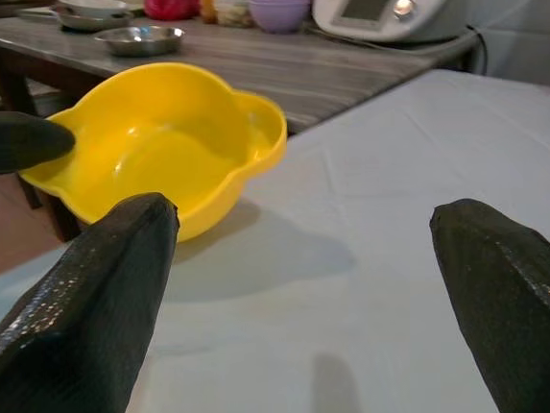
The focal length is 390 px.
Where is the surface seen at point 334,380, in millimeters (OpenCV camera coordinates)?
(25, 73, 164)

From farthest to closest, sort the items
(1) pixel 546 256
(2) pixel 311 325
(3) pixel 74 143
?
(3) pixel 74 143 → (2) pixel 311 325 → (1) pixel 546 256

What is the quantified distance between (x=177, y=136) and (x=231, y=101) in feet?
0.147

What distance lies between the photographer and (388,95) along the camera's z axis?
506 millimetres

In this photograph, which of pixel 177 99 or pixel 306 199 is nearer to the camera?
pixel 177 99

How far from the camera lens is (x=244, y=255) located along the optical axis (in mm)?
233

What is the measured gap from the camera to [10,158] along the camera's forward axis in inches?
7.78

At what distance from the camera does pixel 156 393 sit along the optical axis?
160 millimetres

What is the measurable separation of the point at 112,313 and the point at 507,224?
0.075 meters

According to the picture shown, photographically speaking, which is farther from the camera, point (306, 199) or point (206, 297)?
point (306, 199)

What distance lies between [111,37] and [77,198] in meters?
0.662

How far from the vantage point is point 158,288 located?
0.087 m

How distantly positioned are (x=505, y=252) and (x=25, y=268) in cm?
24.2

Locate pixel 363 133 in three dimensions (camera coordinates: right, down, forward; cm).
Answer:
(9.0, -7.4, 39.6)

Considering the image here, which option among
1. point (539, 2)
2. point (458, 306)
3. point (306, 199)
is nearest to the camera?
point (458, 306)

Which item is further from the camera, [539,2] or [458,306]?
[539,2]

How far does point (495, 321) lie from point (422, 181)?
9.92 inches

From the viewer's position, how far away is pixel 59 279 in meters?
0.063

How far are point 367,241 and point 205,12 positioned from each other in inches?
37.56

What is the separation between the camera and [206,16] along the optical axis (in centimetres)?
101.1

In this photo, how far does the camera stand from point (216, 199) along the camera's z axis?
189 millimetres

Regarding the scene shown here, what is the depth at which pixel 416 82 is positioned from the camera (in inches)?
22.37

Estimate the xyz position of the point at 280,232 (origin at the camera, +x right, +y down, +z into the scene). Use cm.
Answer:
(0.4, 1.7, 25.2)
